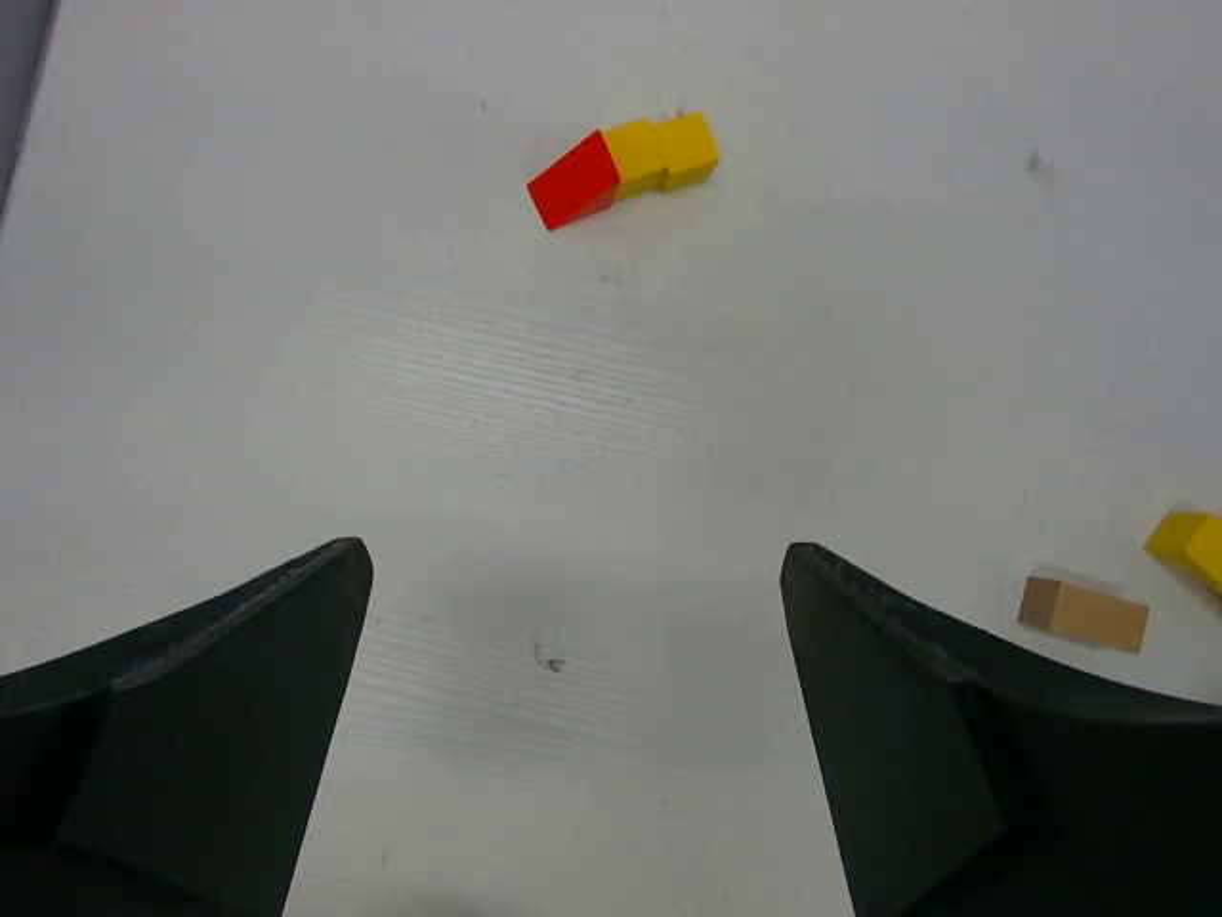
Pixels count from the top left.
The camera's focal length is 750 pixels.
Q1. If a person has spotted the yellow block at 634,148, is looking leftward in the picture the right advice for finding the yellow cube at 1186,539?
A1. no

Q2. Is it false that the yellow cube at 1186,539 sits left of the photo's centre?
A2. yes

Q3. If every pixel's x is replaced by image width minus x, does the yellow block at 634,148 then sit to the right or left of the tan block at 1066,610?
A3. right

